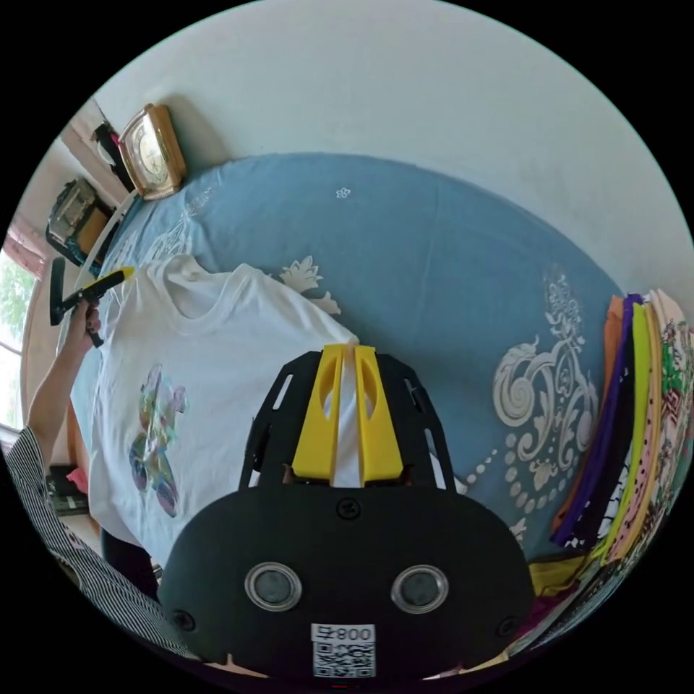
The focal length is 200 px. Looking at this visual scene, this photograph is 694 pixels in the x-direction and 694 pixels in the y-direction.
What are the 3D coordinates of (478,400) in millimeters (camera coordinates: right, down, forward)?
(174, 64, 237)

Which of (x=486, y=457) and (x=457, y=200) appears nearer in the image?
(x=486, y=457)

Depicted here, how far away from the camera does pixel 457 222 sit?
0.287 meters

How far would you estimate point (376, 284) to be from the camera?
282 mm

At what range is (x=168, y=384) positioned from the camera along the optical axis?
0.954ft

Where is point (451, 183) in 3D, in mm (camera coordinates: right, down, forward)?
(216, -357, 306)

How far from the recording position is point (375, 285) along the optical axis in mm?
282

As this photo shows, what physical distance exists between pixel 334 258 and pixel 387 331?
0.473 feet

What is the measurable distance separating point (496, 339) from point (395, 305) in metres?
0.158

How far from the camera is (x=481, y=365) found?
24.5cm

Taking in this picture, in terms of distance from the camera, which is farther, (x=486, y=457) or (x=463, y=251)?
(x=463, y=251)

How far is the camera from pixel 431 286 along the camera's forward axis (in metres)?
0.272

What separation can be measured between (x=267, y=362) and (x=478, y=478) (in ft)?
1.119

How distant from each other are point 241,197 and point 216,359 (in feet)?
1.311

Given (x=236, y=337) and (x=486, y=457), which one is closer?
(x=486, y=457)

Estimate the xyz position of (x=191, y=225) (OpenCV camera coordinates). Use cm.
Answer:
(-42.1, -34.1, 37.6)

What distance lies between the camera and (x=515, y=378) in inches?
9.24

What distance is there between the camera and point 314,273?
29.6 cm

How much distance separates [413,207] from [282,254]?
251 mm

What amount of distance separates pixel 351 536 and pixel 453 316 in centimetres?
28.4

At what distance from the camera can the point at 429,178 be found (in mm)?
312
